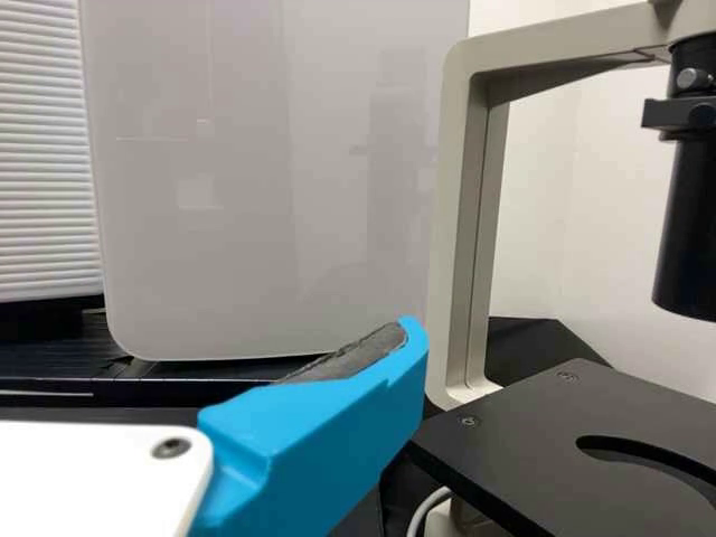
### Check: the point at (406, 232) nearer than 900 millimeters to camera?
Yep.

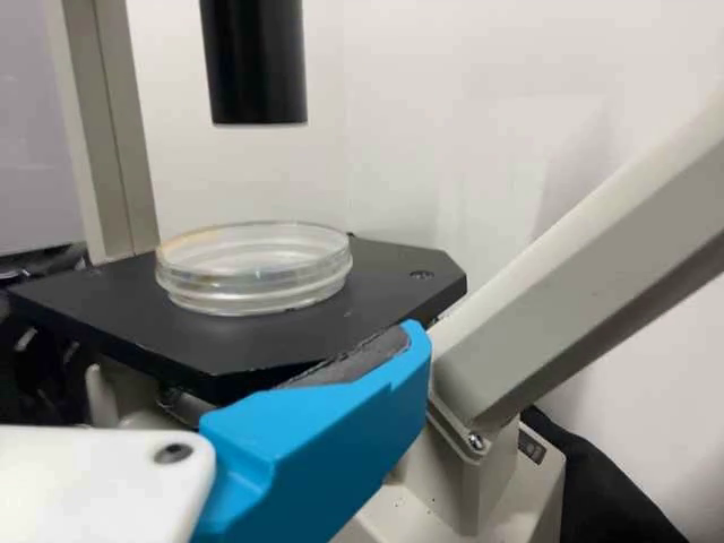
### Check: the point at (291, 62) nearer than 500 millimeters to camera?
Yep.

